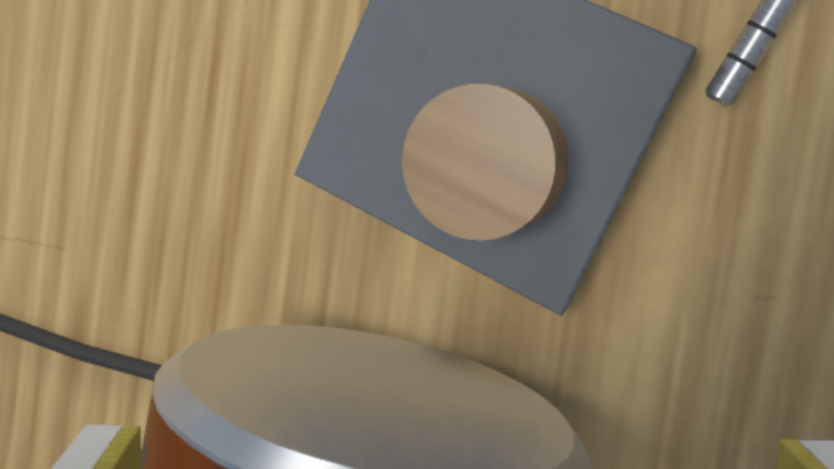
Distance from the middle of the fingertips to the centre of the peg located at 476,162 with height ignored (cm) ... 4 cm
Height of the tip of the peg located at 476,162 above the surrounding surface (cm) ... 2 cm
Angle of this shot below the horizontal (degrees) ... 72°
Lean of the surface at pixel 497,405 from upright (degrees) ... 0°
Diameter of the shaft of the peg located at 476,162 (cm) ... 3 cm
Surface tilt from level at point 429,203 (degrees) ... 0°
